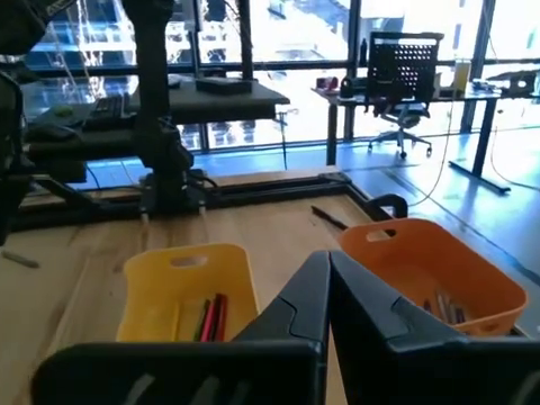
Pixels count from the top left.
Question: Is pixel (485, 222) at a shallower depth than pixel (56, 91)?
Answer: Yes

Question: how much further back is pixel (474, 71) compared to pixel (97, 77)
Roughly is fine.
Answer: 72 centimeters

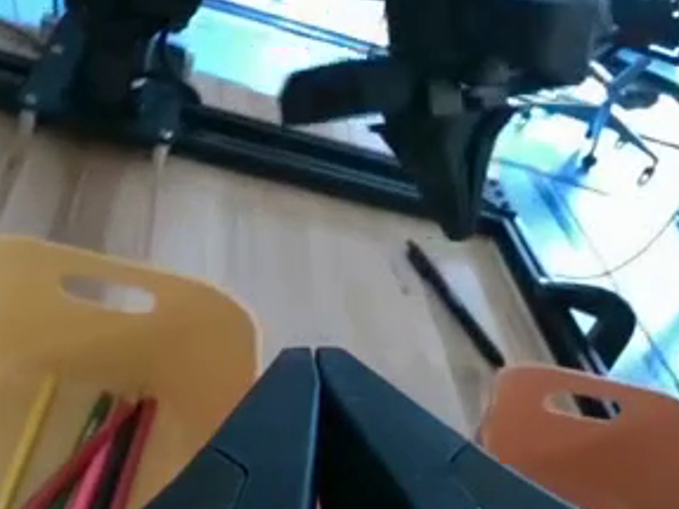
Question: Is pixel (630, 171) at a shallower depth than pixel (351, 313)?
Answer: No

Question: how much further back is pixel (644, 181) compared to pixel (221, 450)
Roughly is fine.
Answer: 361 centimeters

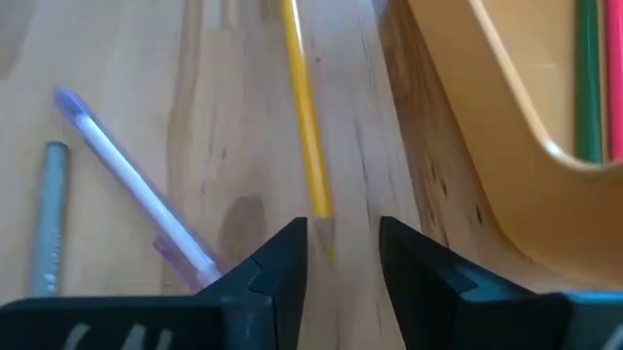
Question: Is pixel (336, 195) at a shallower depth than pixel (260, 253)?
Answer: No

